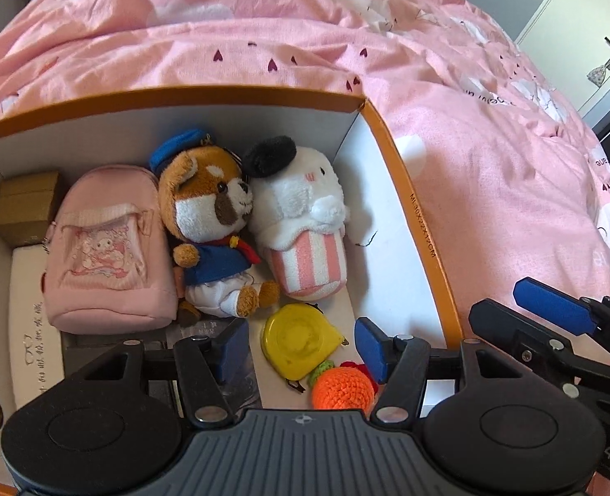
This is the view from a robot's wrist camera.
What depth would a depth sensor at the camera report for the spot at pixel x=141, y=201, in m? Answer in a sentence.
The distance between the camera and the spot at pixel x=141, y=201 comes out to 0.18 meters.
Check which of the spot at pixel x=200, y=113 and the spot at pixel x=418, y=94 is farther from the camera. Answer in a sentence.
Out of the spot at pixel x=200, y=113 and the spot at pixel x=418, y=94, the one further from the camera is the spot at pixel x=418, y=94.
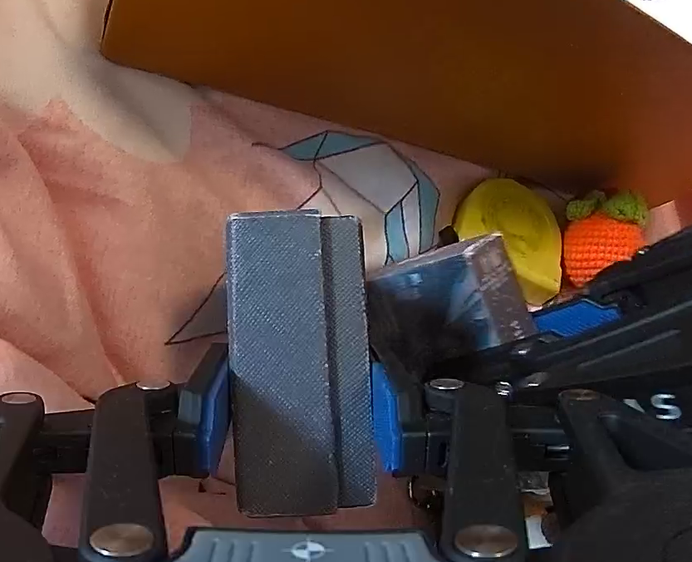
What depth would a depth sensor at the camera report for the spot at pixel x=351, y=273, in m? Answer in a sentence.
The distance between the camera and the spot at pixel x=351, y=273 comes out to 0.15 meters.
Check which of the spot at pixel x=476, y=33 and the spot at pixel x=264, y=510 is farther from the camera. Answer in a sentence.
Out of the spot at pixel x=476, y=33 and the spot at pixel x=264, y=510, the one further from the camera is the spot at pixel x=476, y=33.
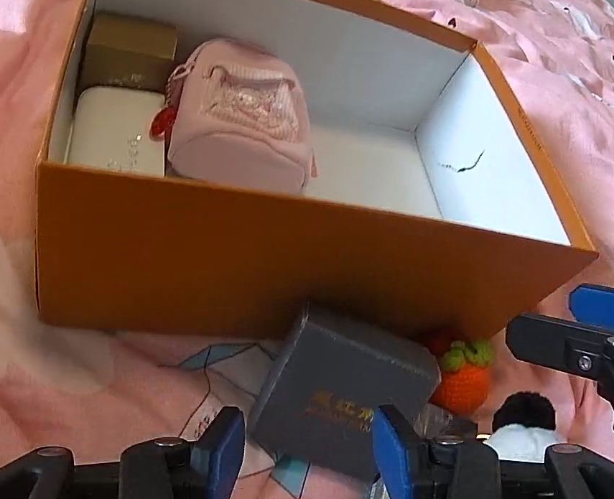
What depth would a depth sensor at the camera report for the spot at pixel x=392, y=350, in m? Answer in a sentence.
The distance between the camera and the spot at pixel x=392, y=350 comes out to 0.26 meters.
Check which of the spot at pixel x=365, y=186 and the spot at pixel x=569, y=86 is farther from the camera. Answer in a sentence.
Out of the spot at pixel x=365, y=186 and the spot at pixel x=569, y=86, the one further from the camera is the spot at pixel x=569, y=86.
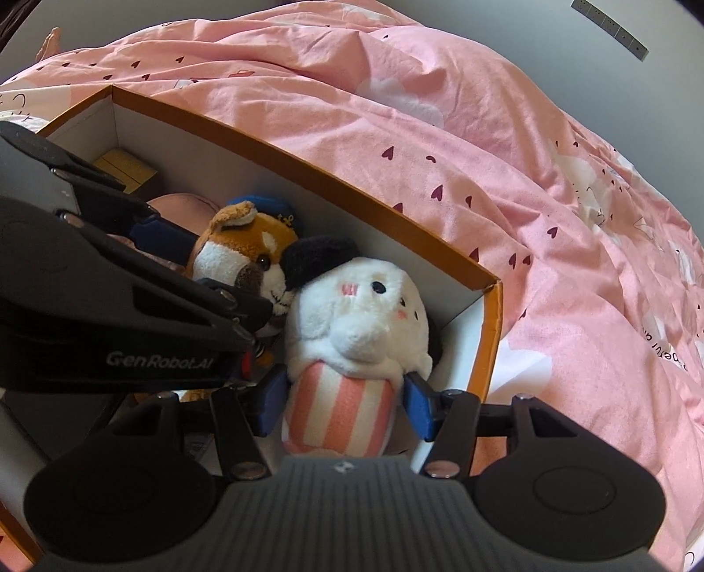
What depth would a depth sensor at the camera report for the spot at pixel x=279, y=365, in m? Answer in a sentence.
The distance between the camera and the spot at pixel x=279, y=365 comes out to 0.13 meters.
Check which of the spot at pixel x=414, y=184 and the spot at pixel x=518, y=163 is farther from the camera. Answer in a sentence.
Out of the spot at pixel x=414, y=184 and the spot at pixel x=518, y=163, the one further from the camera is the spot at pixel x=518, y=163.
